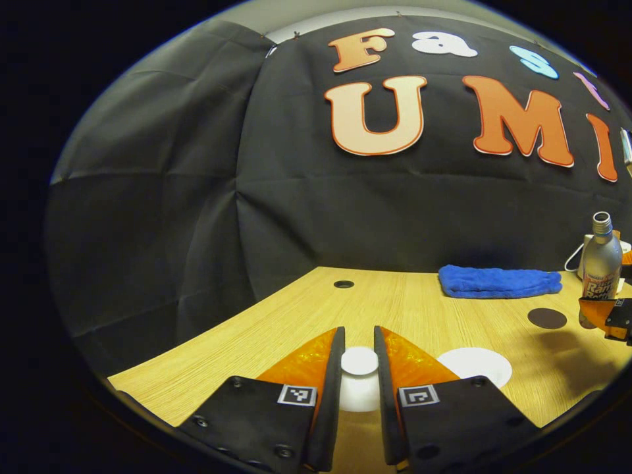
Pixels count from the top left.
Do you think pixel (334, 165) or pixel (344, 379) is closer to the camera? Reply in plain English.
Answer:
Pixel (344, 379) sits closer.
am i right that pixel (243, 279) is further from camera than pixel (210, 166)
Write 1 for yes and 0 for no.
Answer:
1
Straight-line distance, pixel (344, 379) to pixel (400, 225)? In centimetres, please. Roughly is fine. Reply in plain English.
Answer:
They're about 57 centimeters apart.
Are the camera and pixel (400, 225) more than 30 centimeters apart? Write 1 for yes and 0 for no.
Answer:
1
